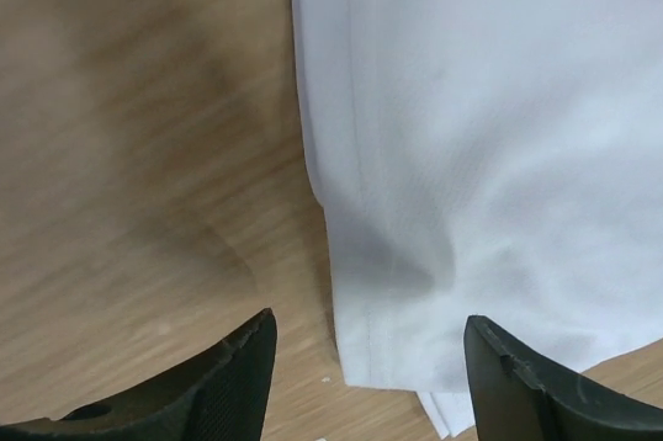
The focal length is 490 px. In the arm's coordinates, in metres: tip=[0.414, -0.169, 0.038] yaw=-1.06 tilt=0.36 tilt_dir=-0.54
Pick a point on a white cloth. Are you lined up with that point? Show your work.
White cloth: pixel (540, 138)
Spot straight below the gripper: (365, 298)
Error right in the image ≈ 0.057 m
Error up in the image ≈ 0.046 m
Image right, in the arm's axes = (cos(yaw), sin(yaw)) = (cos(-1.06), sin(-1.06)) = (0.489, -0.872)
Image up, in the arm's axes = (-sin(yaw), cos(yaw)) = (0.872, 0.489)
Move = error right × image right + error up × image up = 0.057 × (0.489, -0.872) + 0.046 × (0.872, 0.489) = (0.068, -0.027) m
Goal = tip + move = (0.414, -0.169) + (0.068, -0.027) = (0.482, -0.196) m
Length of the move = √(0.068² + (-0.027)²) = 0.073 m
Lined up (within 0.02 m)? 0.073 ≥ 0.02, so no
